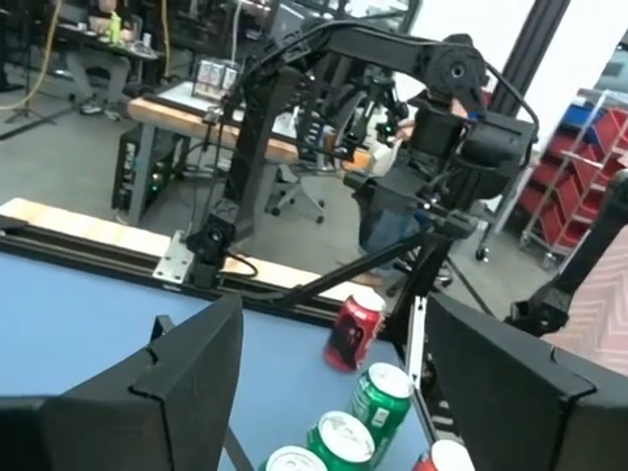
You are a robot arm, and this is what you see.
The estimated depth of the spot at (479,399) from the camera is 8.2 centimeters.
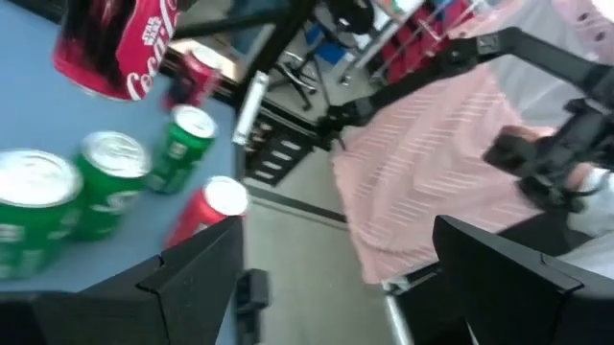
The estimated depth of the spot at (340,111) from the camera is 77.1 centimeters.
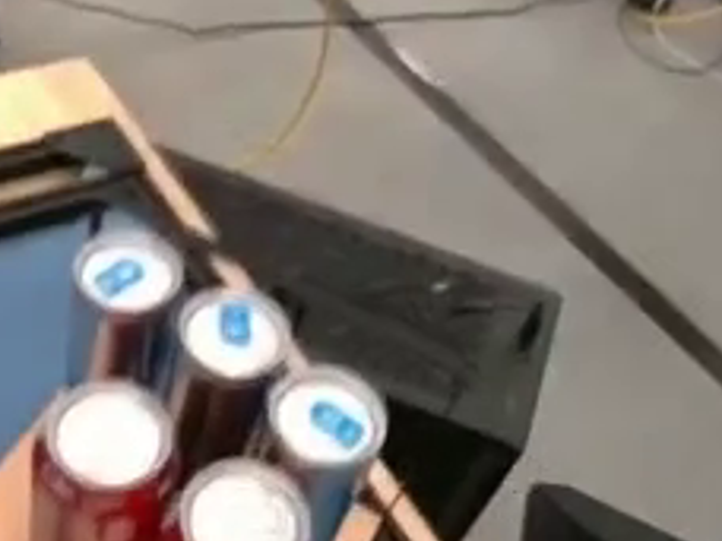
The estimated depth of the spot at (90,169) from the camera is 75.3 centimeters.
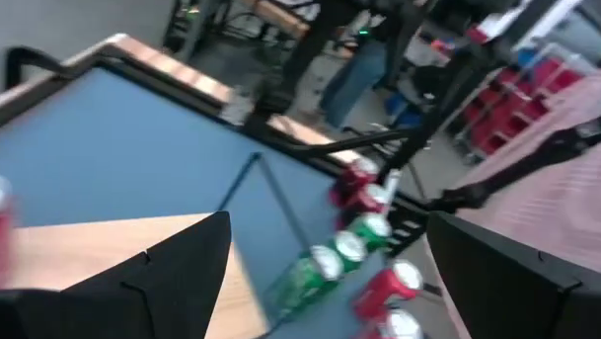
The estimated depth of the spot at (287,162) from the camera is 82.0 centimeters.
